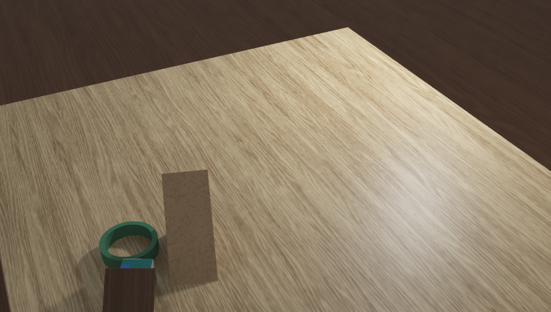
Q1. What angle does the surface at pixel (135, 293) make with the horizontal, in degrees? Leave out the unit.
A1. 41

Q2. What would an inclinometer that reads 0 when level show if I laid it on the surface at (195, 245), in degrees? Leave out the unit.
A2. 44

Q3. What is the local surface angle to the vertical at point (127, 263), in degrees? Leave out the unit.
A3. 90

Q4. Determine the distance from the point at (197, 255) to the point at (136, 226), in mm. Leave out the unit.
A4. 136

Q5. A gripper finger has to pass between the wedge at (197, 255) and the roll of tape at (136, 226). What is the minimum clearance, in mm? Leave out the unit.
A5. 18

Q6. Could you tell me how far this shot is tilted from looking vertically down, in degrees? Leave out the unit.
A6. 55

